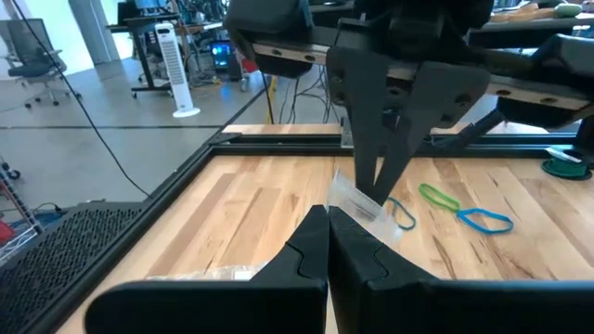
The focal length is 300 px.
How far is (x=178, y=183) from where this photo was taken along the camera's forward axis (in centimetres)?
55.3

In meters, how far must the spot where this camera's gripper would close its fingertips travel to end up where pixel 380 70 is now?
0.077

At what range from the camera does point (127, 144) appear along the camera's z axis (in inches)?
110.18

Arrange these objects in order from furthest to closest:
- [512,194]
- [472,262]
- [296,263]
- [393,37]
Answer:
[512,194], [472,262], [393,37], [296,263]

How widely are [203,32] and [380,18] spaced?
510.7 cm

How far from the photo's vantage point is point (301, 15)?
150 millimetres

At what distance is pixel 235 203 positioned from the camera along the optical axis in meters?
0.508

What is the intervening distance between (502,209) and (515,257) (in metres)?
0.101

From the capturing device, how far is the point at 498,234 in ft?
1.301

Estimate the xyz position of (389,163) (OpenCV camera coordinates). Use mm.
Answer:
(43, -3, 143)

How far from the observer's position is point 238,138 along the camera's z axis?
706 mm

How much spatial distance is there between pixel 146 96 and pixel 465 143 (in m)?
4.635

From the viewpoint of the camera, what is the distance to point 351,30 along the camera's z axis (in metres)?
0.149

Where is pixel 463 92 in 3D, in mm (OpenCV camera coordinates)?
(73, -35, 133)

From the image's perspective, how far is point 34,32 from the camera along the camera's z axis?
160.86 inches

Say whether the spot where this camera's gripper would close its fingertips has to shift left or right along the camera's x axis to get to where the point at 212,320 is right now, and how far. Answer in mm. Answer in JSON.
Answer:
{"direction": "left", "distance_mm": 21}

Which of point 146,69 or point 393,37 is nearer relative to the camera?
point 393,37

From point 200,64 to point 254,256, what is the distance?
488.5 cm

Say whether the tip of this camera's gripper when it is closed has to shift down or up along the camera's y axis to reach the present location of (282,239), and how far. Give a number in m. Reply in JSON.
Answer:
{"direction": "down", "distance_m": 0.079}

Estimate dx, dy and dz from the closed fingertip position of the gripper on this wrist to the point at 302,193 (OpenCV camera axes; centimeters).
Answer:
(-0.6, 2.1, 41.1)

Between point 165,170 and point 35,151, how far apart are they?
5.167 ft

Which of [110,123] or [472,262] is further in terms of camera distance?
[110,123]

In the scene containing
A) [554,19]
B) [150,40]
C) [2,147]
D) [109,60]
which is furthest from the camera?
[109,60]

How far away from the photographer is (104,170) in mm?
2350

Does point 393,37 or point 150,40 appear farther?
point 150,40

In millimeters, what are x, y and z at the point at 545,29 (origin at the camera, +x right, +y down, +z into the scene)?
(627, -359, 759)

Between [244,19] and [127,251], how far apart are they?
39.8cm
